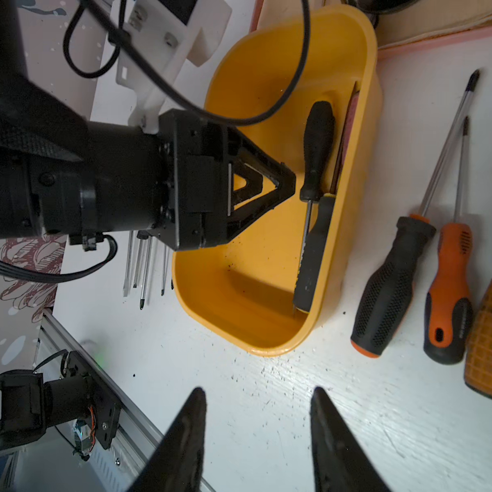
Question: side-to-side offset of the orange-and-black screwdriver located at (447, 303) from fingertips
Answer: Right by 12 cm.

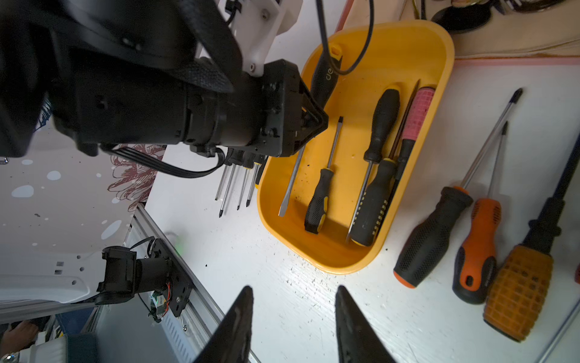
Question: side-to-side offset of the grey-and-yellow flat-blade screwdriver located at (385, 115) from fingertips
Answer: Right by 11 cm.

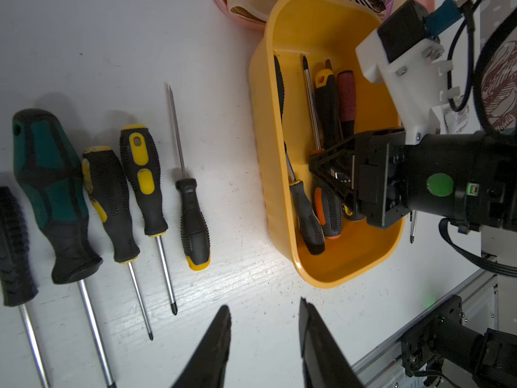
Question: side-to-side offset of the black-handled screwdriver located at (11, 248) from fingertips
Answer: Left by 16 cm.

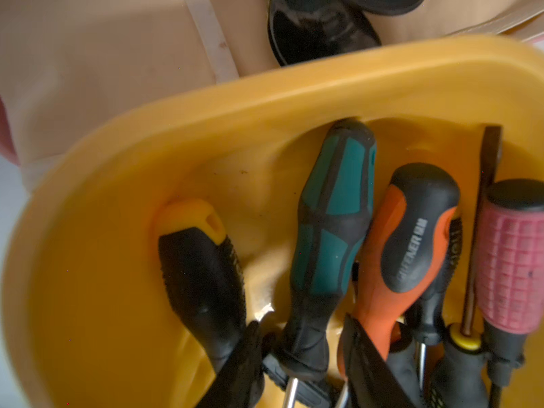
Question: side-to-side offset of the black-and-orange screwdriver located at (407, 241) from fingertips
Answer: Right by 4 cm.

